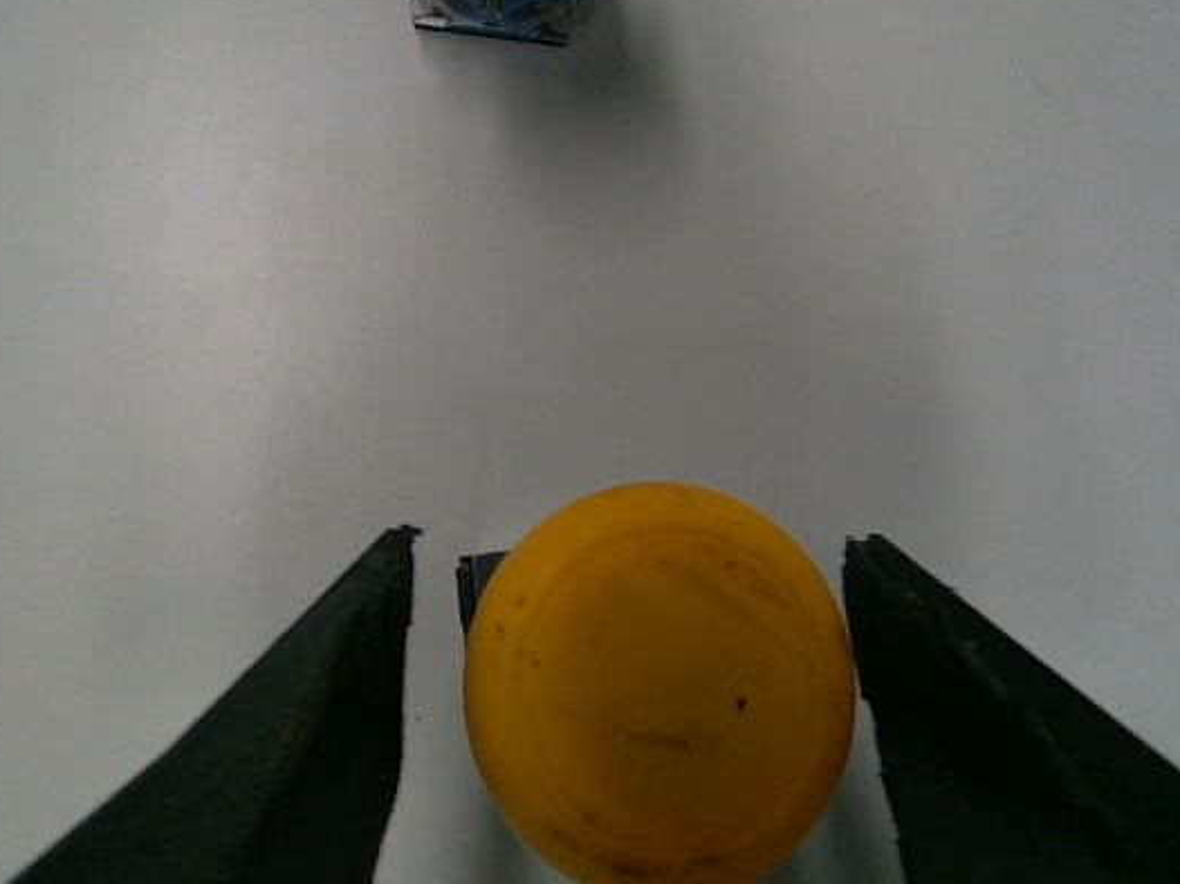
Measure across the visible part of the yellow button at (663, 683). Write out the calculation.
Real size ≈ 3.8 cm
Edge pixels: (465, 683), (855, 683)
Size in the image = 855 - 465 = 390 px
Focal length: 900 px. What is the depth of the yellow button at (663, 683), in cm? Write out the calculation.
Distance from the camera = focal length · real size / size in the image = 900 · 3.8 / 390 = 8.8 cm
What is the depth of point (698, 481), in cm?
16.6
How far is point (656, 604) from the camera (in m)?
0.08
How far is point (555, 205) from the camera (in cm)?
17.5
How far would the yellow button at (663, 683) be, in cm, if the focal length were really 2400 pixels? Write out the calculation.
Distance from the camera = focal length · real size / size in the image = 2400 · 3.8 / 390 = 23.4 cm
